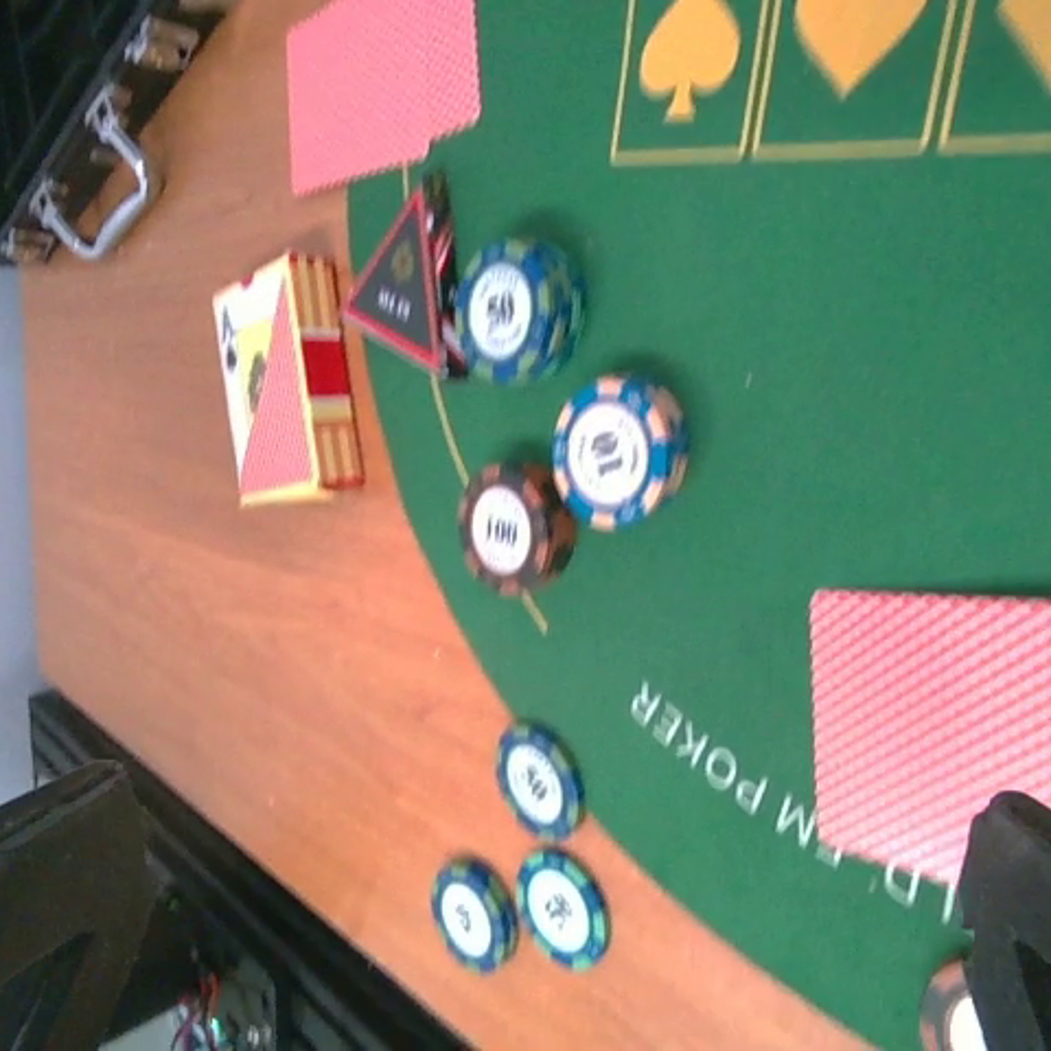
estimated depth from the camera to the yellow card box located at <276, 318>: 13.1 inches.
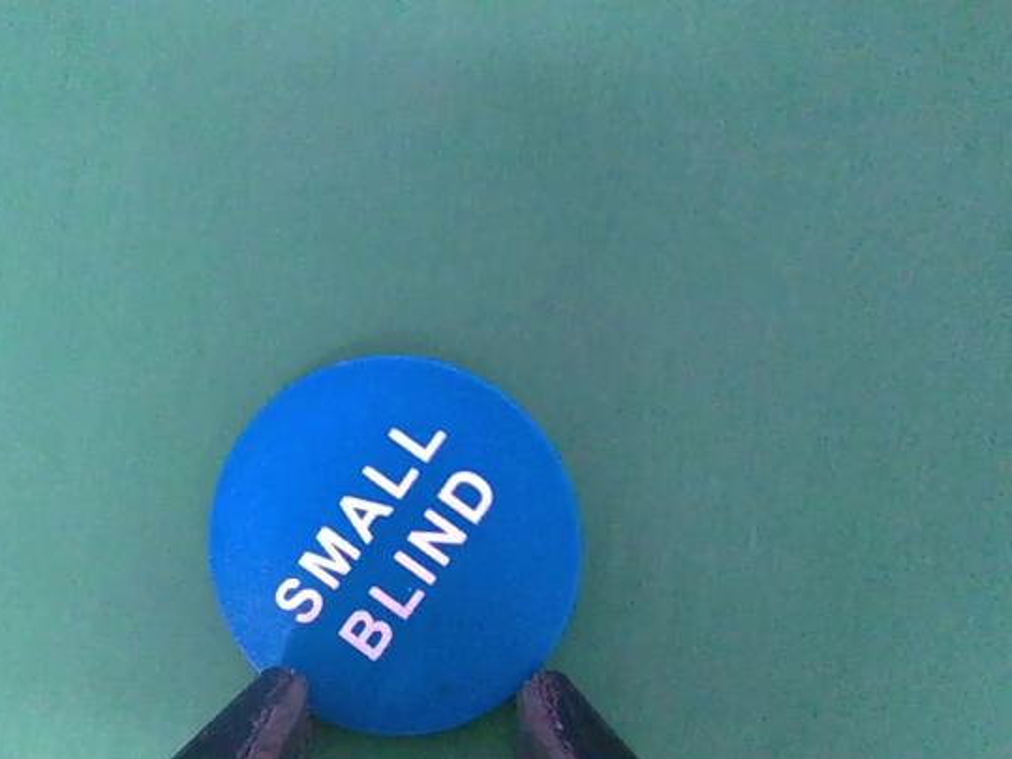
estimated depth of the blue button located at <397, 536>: 3.5 inches.
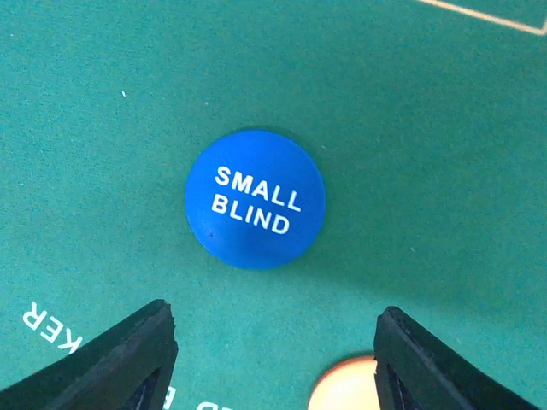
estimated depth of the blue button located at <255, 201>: 4.5 inches.
